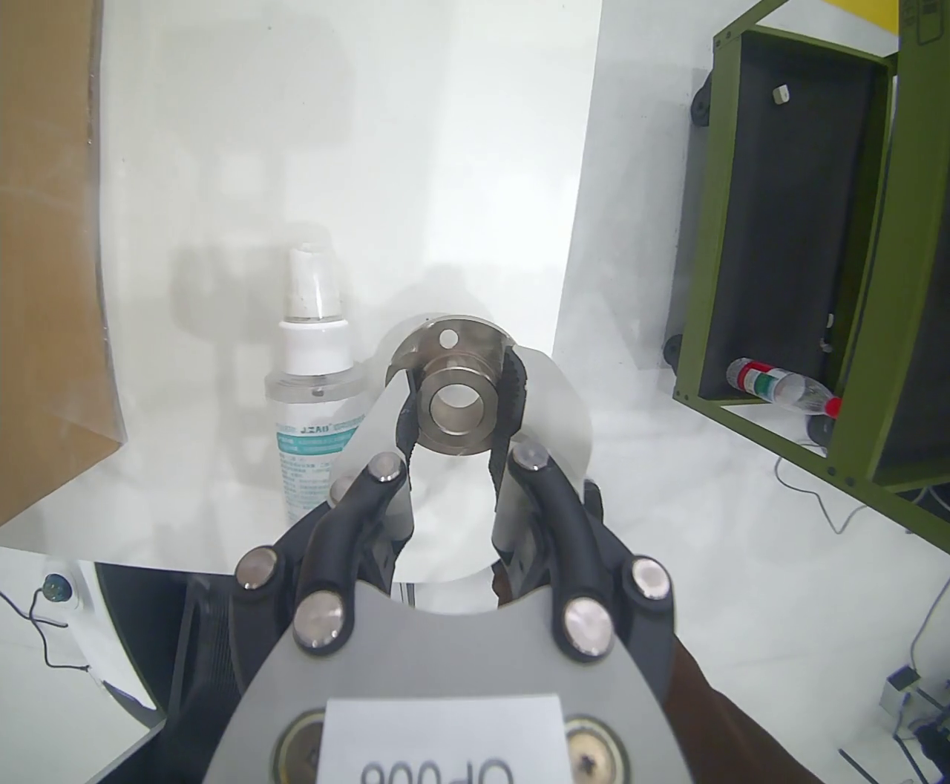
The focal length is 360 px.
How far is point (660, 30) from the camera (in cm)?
62.4
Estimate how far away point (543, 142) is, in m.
0.14
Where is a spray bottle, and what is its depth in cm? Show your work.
Pixel: (318, 396)
Opposite edges: (265, 390), (364, 372)
Apparent size = √((364 - 265)² + (390 - 372)²) = 101 px
True size ≈ 3.8 cm
Distance = focal length × true size / apparent size = 360 × 3.8 / 101 = 13.5 cm
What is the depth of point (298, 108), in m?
0.13
